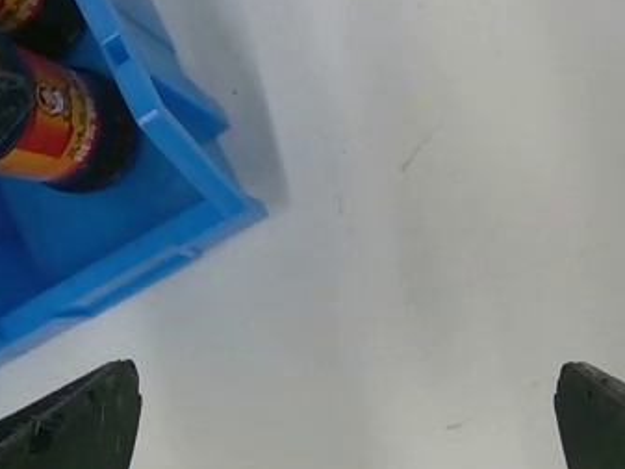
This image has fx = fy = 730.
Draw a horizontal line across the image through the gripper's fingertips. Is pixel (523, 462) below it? yes
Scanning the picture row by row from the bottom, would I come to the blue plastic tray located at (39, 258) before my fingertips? no
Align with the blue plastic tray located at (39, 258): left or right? left
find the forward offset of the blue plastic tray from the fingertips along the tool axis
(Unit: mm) 189 mm
